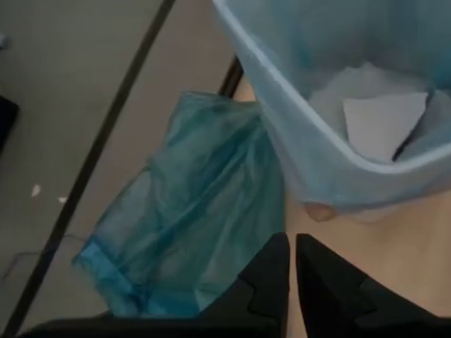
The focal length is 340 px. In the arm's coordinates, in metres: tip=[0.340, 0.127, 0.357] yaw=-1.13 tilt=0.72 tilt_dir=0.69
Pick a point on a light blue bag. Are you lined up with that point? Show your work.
Light blue bag: pixel (187, 224)
Spot straight below the gripper: (333, 294)
Error right in the picture ≈ -0.192 m
Error up in the picture ≈ 0.094 m
Picture right, in the arm's axes = (cos(yaw), sin(yaw)) = (cos(-1.13), sin(-1.13)) = (0.427, -0.904)
Picture up, in the arm's axes = (-sin(yaw), cos(yaw)) = (0.904, 0.427)
Move = error right * picture right + error up * picture up = -0.192 * (0.427, -0.904) + 0.094 * (0.904, 0.427) = (0.003, 0.214) m
Goal = tip + move = (0.340, 0.127) + (0.003, 0.214) = (0.343, 0.341) m
Length of the move = sqrt(0.003^2 + 0.214^2) = 0.214 m
Lined up (within 0.02 m)? 0.214 >= 0.02, so no
